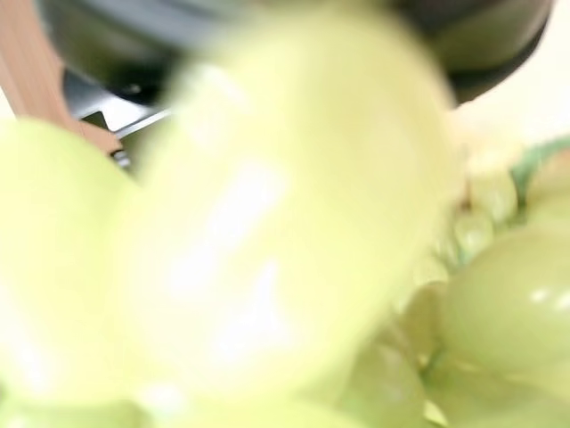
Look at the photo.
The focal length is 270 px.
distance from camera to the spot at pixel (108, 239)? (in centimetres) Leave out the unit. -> 4.4
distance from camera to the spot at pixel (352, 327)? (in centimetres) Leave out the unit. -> 4.9
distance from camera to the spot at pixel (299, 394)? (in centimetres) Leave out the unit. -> 4.6
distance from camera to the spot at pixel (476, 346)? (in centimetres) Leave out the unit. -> 5.1
